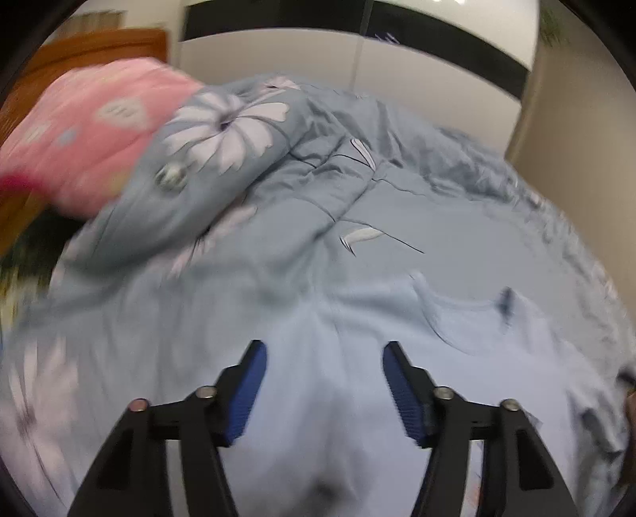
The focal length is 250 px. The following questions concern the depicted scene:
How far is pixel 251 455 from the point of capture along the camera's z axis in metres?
0.125

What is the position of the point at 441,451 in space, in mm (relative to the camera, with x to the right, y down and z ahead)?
(32, 46, 48)

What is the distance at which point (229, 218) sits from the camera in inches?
10.62

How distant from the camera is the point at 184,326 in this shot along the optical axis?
0.169 m

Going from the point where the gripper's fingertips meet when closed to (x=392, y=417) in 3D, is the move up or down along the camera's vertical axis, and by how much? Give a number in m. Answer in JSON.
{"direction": "down", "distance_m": 0.072}

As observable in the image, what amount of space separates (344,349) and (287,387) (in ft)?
0.188

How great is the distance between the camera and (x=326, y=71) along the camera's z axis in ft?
3.155

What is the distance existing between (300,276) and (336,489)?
7.30 inches

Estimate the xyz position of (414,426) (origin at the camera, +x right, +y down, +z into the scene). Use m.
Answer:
(0.031, 0.050, 0.068)

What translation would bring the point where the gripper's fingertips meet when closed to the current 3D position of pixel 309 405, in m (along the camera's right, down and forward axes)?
(-0.010, 0.059, 0.034)

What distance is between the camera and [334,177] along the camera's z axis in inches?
13.42

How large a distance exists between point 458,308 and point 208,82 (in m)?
1.626

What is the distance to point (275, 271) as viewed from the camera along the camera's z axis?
0.211m

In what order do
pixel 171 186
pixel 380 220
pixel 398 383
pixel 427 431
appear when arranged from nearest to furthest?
pixel 427 431 < pixel 398 383 < pixel 171 186 < pixel 380 220

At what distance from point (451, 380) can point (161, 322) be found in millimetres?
266

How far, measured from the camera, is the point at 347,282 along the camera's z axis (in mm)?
242

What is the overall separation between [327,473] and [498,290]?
30.3 cm

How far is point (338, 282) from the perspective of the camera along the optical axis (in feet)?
0.790

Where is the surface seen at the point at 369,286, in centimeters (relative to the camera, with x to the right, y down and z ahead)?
(4.7, 0.7, 24.5)

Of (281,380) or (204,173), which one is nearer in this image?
(281,380)

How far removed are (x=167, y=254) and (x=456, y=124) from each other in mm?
1555

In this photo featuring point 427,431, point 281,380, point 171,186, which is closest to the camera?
point 427,431

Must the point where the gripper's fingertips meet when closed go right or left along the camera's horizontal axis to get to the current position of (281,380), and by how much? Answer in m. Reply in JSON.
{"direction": "left", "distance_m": 0.030}

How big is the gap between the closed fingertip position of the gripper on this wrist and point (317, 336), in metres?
0.072

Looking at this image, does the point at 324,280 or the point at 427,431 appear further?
the point at 324,280

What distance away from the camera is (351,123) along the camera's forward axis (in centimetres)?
45.9

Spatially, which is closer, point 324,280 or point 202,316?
point 202,316
